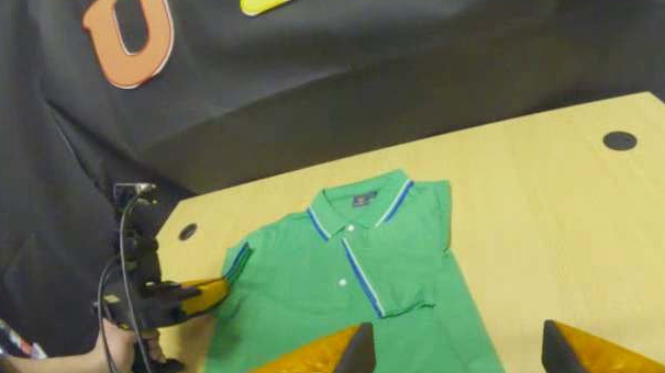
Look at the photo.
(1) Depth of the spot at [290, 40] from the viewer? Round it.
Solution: 0.55m from the camera.
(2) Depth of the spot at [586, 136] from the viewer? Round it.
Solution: 0.44m from the camera.
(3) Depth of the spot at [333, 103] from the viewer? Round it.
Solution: 0.62m from the camera.
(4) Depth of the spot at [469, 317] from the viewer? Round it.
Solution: 0.31m from the camera.
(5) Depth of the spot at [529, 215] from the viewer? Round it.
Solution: 0.38m from the camera.
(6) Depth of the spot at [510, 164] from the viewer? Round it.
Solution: 0.47m from the camera.
